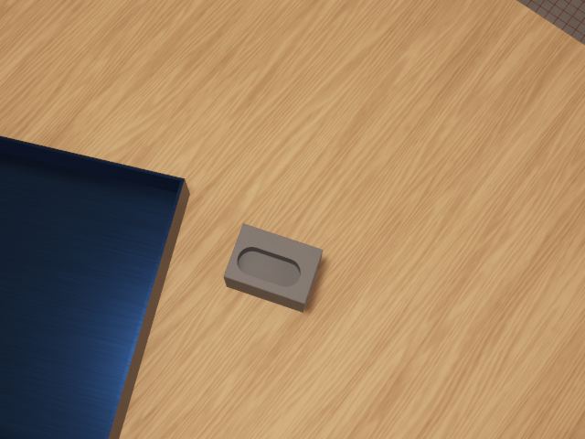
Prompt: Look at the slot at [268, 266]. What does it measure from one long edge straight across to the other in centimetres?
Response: 2.4

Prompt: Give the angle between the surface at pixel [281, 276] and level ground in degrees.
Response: 0

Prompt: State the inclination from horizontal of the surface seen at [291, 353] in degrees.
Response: 0

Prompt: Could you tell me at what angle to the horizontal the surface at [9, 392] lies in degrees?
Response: 0

